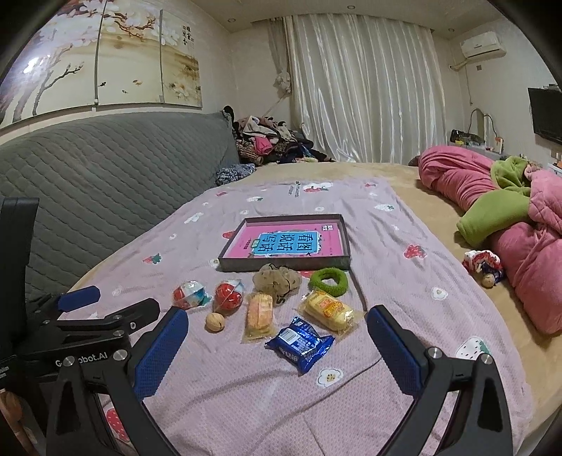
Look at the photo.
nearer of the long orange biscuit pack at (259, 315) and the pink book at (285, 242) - The long orange biscuit pack
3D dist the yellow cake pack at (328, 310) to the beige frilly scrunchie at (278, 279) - 10.3 centimeters
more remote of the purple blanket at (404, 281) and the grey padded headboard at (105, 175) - The grey padded headboard
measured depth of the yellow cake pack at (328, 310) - 30.5 centimeters
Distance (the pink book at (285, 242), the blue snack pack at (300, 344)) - 34.0 centimeters
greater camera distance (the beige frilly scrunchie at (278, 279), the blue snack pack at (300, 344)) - The beige frilly scrunchie
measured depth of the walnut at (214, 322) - 32.7 centimeters
